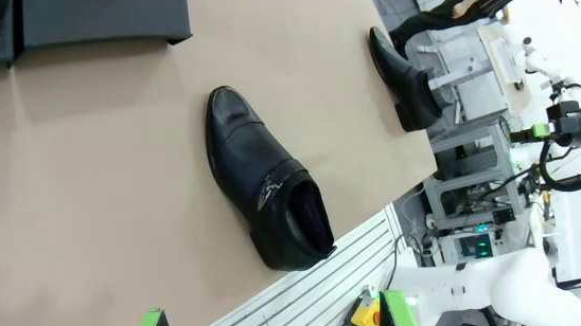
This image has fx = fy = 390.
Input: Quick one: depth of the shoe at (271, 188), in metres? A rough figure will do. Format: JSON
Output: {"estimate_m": 0.47}
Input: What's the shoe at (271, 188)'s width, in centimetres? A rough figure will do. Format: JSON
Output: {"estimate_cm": 10}
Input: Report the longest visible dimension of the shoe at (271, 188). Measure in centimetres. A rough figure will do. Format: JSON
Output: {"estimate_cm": 27}
